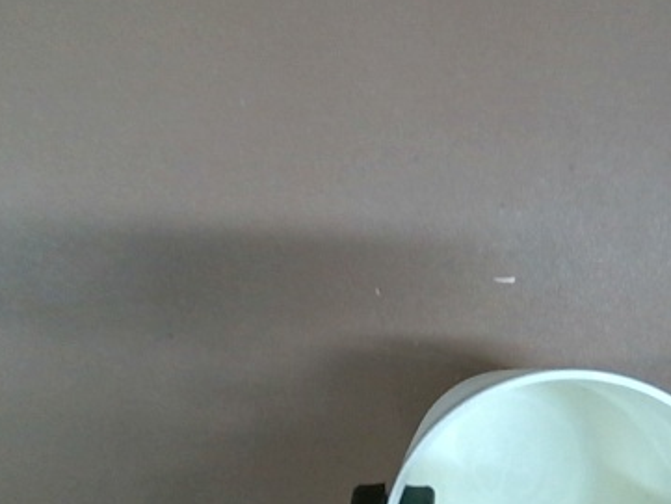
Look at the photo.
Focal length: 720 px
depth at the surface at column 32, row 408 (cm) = 23.6
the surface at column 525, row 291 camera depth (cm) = 21.7
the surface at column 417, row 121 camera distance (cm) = 22.3
